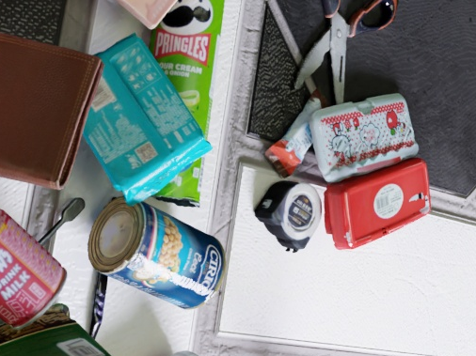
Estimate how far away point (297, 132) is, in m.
0.931
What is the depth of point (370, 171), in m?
0.961
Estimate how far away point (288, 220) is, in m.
0.910
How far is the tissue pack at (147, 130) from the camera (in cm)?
76.2
